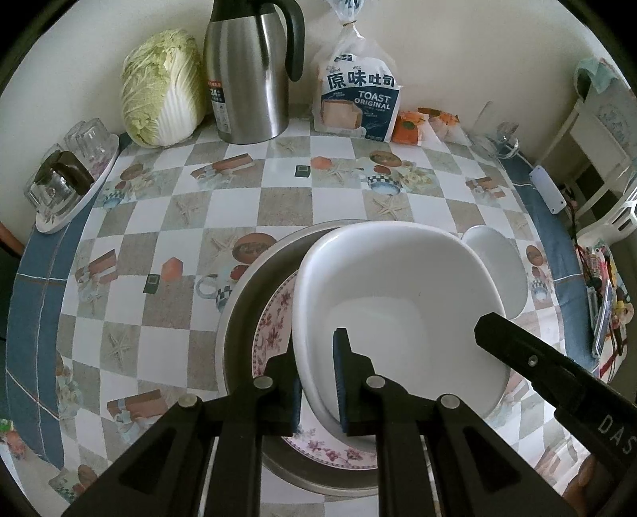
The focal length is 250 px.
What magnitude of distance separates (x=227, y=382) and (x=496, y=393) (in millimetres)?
174

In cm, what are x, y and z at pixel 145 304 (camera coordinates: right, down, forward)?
(-19.9, 3.6, 23.1)

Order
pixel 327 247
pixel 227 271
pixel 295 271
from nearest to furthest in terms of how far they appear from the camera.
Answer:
pixel 327 247 → pixel 295 271 → pixel 227 271

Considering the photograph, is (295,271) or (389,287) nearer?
(389,287)

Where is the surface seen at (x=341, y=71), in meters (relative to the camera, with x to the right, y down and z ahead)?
(0.033, -0.276, 0.249)

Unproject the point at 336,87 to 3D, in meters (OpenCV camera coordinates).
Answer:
(0.027, -0.267, 0.275)

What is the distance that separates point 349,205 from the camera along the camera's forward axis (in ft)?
0.988

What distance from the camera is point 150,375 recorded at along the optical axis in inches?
7.91

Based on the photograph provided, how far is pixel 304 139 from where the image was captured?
353 mm

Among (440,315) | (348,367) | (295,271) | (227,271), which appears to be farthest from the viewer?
(227,271)

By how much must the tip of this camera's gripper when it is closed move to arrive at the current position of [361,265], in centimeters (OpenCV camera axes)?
(2.5, -3.9, 0.6)

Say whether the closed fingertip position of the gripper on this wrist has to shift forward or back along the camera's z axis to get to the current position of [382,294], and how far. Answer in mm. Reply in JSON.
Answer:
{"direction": "forward", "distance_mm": 27}

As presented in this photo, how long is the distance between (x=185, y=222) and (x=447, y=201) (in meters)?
0.372

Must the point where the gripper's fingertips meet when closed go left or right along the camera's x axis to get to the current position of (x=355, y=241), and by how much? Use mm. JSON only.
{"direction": "right", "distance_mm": 20}

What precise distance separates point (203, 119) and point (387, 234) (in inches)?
18.17

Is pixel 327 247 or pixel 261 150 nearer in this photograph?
pixel 327 247

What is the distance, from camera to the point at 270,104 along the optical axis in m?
0.299

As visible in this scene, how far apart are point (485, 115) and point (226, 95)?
1.580 feet

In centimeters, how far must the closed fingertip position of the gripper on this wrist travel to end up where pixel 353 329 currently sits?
3.3

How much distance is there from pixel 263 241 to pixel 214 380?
0.161m

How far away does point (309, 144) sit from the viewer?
1.136ft

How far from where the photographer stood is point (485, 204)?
0.330m

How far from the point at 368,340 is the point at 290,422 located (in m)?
0.098

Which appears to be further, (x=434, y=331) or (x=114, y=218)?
(x=114, y=218)

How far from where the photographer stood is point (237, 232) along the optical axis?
0.903ft

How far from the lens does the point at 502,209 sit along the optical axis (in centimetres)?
33.2

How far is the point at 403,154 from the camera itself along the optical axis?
0.355m
